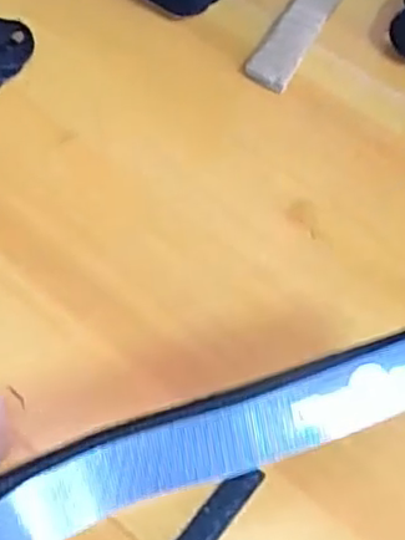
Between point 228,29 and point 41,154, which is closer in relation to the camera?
point 41,154

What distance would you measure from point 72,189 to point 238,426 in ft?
0.512

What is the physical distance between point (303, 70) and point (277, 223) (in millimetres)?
85

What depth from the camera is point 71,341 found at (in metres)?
0.294

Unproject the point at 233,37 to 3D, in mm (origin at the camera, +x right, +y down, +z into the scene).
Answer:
(15, -113, 366)

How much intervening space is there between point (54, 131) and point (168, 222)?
0.219 ft

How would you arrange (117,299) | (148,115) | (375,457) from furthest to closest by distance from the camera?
(148,115) → (117,299) → (375,457)

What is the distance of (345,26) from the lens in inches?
14.71

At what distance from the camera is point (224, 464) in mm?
201

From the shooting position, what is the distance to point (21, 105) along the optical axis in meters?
0.339

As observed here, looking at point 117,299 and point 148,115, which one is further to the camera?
point 148,115

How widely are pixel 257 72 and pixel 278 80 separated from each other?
1.1 centimetres

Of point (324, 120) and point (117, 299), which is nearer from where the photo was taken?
point (117, 299)

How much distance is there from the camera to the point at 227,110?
34.8 centimetres

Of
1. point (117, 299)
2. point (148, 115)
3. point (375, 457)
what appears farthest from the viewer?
point (148, 115)

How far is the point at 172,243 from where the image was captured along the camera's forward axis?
31.7cm

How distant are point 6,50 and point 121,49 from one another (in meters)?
0.053

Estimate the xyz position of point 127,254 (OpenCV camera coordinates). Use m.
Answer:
(-0.031, -0.007, 0.314)

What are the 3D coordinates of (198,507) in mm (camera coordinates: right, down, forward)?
(-1, 81, 265)

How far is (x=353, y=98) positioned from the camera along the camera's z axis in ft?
1.167

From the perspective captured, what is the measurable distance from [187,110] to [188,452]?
0.622 ft

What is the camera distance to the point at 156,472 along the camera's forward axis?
0.645ft

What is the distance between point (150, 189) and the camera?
1.068 ft
